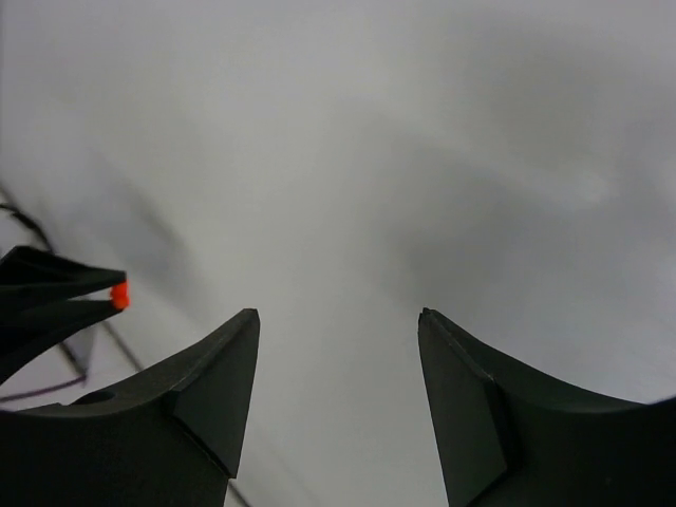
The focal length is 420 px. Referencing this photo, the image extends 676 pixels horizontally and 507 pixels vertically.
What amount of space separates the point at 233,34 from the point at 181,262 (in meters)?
0.224

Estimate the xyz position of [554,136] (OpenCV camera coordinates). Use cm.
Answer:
(10.7, -6.2, 21.1)

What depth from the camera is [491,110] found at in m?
0.227

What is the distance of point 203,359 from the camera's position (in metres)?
0.097

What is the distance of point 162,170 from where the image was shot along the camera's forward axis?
1.383ft

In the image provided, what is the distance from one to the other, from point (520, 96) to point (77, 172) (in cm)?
54.8

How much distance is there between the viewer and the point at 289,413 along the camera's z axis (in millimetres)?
366

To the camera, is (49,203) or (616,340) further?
(49,203)

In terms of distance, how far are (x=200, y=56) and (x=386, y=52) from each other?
18.9 cm

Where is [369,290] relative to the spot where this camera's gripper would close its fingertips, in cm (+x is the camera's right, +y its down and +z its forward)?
(1.9, 0.1, 14.6)

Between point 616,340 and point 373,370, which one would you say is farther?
point 373,370

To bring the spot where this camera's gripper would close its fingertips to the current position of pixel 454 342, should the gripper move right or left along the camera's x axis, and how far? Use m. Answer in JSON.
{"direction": "right", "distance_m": 0.031}

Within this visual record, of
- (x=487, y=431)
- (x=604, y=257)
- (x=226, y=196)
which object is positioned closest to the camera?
(x=487, y=431)

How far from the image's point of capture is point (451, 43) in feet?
0.766

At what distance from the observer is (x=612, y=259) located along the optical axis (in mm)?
205

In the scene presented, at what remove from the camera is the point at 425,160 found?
0.834 ft

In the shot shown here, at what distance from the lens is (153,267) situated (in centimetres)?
46.2

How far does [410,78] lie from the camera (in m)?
0.251

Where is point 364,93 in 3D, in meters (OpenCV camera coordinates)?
(0.013, -0.108, 0.271)

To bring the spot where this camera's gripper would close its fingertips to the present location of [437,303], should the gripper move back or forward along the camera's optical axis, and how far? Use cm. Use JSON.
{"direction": "forward", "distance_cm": 11.6}

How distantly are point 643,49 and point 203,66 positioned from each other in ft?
1.050

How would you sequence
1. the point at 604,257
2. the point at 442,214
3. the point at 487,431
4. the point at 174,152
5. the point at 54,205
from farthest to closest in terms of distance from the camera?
the point at 54,205 → the point at 174,152 → the point at 442,214 → the point at 604,257 → the point at 487,431

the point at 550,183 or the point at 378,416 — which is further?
the point at 378,416

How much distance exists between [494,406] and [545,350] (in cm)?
17.6

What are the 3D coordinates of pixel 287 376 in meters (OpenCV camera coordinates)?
(-0.050, 0.102, 0.360)

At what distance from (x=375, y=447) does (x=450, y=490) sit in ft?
0.723

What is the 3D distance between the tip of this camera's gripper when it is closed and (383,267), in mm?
139
